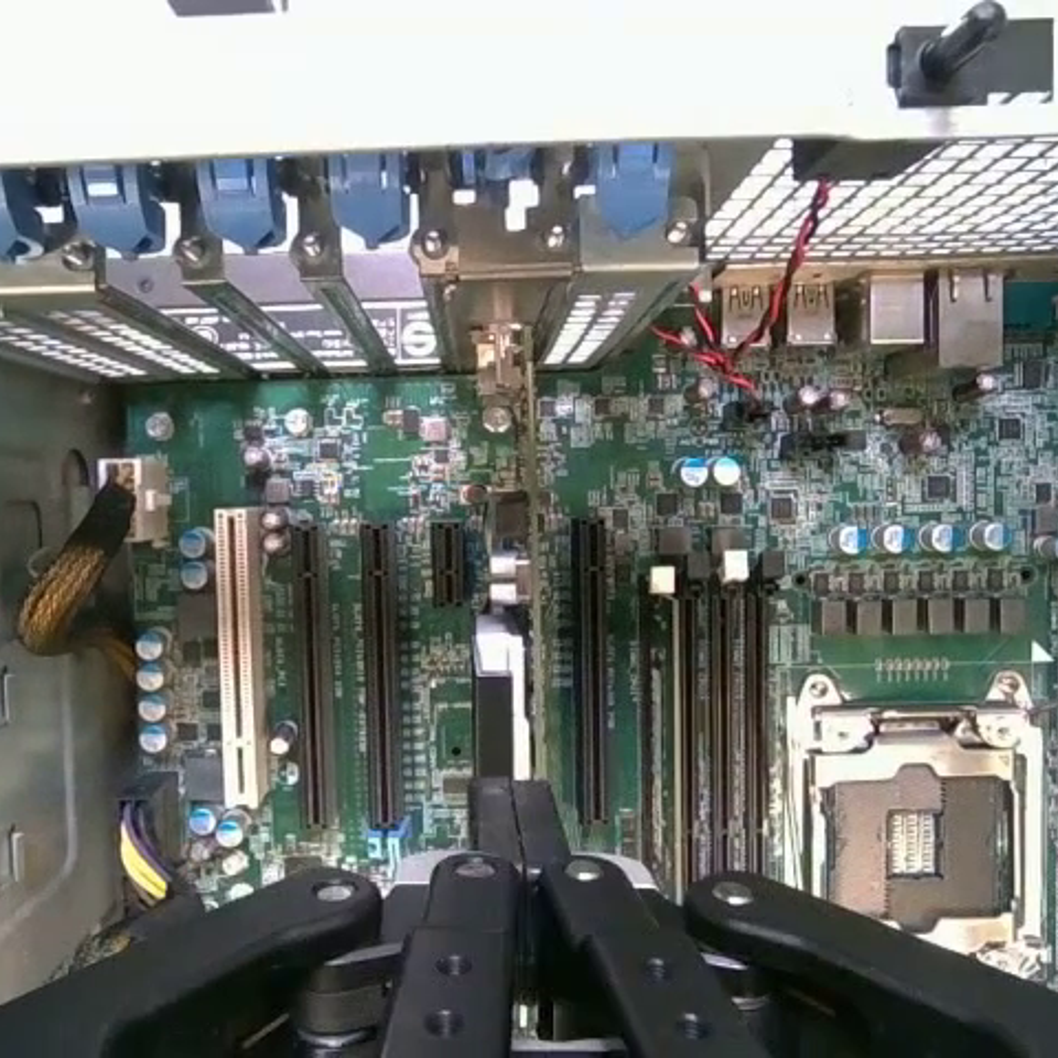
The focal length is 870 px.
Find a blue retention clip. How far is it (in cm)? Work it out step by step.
Position in the image: (241, 199)
Edges: (204, 211), (282, 198)
Span in pixels = sqrt((282 - 204)**2 + (211 - 198)**2) = 79 px
Actual span ~ 1.2 cm
Distance = focal length * actual span / span in pixels = 870 * 1.2 / 79 = 13.2 cm
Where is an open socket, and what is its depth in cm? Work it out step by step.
Position in the image: (900, 816)
Edges: (787, 824), (1045, 824)
Span in pixels = 1045 - 787 = 258 px
Actual span ~ 7.7 cm
Distance = focal length * actual span / span in pixels = 870 * 7.7 / 258 = 26.0 cm
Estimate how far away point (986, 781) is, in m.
0.253
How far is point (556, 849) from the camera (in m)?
0.136
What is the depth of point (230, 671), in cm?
24.6
